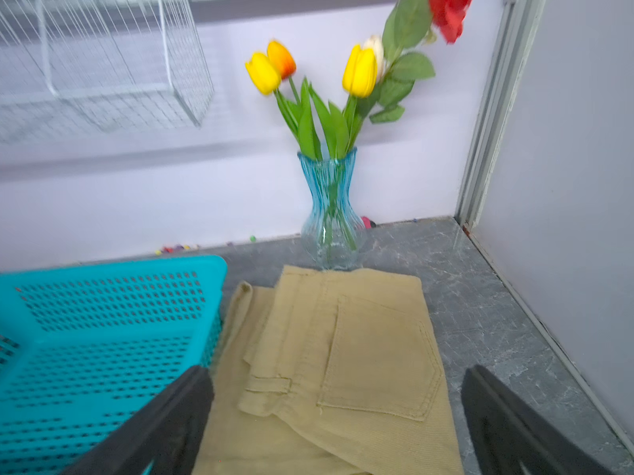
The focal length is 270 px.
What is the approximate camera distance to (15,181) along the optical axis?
0.480m

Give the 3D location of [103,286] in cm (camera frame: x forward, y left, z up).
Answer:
(37.7, 28.7, -6.1)

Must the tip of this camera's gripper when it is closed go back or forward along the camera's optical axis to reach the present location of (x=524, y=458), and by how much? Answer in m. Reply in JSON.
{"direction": "back", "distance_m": 0.036}

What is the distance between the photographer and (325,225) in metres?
0.428

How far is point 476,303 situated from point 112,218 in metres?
0.658

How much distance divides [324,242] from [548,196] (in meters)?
0.341

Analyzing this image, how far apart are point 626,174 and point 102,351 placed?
68.7 cm

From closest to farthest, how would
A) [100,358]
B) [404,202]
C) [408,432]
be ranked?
[408,432], [100,358], [404,202]

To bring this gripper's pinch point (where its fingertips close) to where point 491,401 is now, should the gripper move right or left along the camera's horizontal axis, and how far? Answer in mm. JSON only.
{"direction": "right", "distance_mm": 44}

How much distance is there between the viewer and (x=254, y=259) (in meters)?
0.518

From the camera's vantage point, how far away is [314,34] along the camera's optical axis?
0.367 m

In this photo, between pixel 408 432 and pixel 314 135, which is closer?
pixel 408 432

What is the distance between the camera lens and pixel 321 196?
0.399m

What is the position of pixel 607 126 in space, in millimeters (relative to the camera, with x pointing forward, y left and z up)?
(285, -333, 119)

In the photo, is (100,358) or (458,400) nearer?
(458,400)

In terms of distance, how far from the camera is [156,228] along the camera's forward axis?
542 millimetres

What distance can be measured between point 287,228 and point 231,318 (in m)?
0.218

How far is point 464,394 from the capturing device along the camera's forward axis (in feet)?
0.296

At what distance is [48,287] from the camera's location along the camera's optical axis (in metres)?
0.373

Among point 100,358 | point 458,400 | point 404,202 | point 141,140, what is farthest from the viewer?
point 404,202

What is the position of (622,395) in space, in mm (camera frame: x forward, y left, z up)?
(286, -350, -169)

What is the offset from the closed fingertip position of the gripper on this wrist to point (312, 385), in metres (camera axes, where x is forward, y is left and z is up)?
(0.207, 0.010, -0.106)

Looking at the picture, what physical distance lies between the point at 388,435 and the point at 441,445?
0.052 metres

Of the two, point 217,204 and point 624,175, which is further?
point 217,204

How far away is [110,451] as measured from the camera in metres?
0.064

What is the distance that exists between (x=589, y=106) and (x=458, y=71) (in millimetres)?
180

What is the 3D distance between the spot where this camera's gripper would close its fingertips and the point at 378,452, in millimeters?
220
